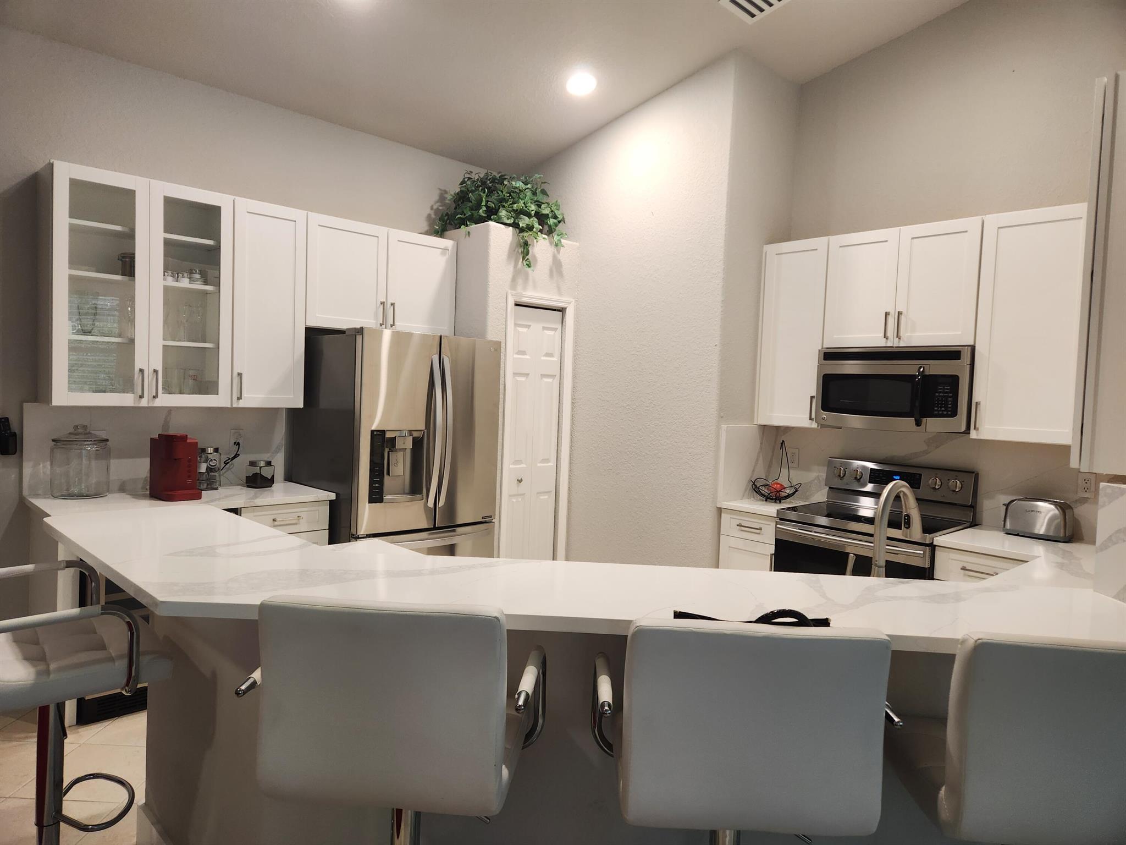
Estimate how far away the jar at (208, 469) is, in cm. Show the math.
Endpoints: (209, 447), (209, 490)
Real size ≈ 23.1 cm
Size in pixels = 490 − 447 = 43 px
Focal length ≈ 750 px
Depth = focal length × real size / size in pixels = 750 × 23.1 / 43 = 402.9 cm
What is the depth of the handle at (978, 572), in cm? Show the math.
Endpoints: (959, 571), (998, 571)
Real size ≈ 16.7 cm
Size in pixels = 998 − 959 = 39 px
Depth = focal length × real size / size in pixels = 750 × 16.7 / 39 = 321.2 cm
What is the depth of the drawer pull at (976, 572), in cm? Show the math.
Endpoints: (959, 568), (995, 575)
Real size ≈ 15.6 cm
Size in pixels = √((995 − 959)² + (575 − 568)²) = 37 px
Depth = focal length × real size / size in pixels = 750 × 15.6 / 37 = 316.2 cm
